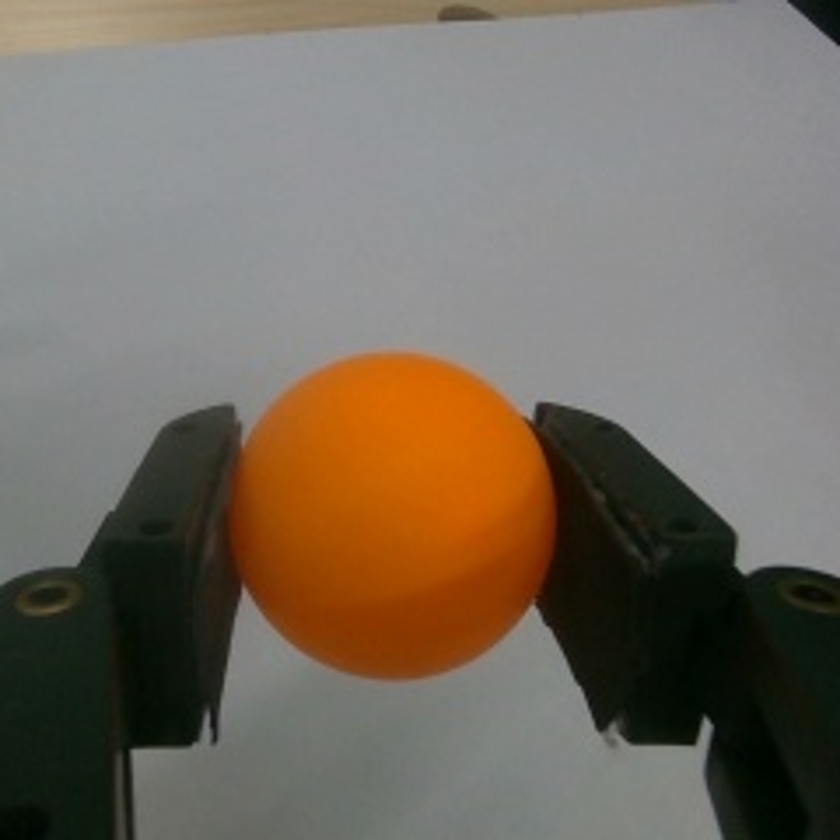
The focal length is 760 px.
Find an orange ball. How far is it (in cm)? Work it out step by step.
Location: (390, 509)
Endpoints: (279, 629), (506, 401)
Apparent span = sqrt((506 - 279)**2 + (629 - 401)**2) = 322 px
True span ~ 3.6 cm
Distance from the camera = focal length * true span / apparent span = 760 * 3.6 / 322 = 8.5 cm
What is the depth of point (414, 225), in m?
0.29
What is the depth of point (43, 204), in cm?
24.6
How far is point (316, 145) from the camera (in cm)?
29.8
